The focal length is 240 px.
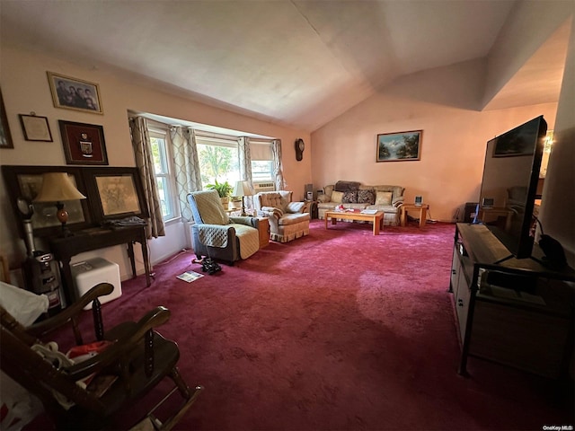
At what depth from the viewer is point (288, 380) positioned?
1449mm

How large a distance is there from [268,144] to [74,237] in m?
4.08

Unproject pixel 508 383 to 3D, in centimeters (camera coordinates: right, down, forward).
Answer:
(129, 98, 137)

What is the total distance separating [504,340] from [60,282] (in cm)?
346

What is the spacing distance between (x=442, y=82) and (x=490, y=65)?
837 mm

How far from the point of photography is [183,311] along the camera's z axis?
217cm

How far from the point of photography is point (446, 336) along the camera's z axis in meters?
1.75

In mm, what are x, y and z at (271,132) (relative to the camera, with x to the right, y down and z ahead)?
(-347, -1834, 5191)

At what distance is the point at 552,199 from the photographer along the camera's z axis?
1.55 metres

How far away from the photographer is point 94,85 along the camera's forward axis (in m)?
2.41

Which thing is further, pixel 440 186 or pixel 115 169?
pixel 440 186

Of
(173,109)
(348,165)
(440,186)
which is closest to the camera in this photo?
(173,109)

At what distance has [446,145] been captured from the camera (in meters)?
5.09

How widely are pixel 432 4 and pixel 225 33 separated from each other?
2.43m

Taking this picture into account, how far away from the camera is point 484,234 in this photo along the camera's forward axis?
189 cm

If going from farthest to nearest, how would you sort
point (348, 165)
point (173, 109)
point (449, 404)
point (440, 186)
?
1. point (348, 165)
2. point (440, 186)
3. point (173, 109)
4. point (449, 404)

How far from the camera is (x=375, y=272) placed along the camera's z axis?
285cm

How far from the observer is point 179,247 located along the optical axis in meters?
3.89

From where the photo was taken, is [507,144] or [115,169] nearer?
[507,144]

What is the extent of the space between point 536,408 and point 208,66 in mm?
3880

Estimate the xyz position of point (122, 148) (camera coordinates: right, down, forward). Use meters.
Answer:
(-1.89, -0.77, 2.69)

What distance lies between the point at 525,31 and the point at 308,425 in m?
4.07

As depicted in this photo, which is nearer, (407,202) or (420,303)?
(420,303)
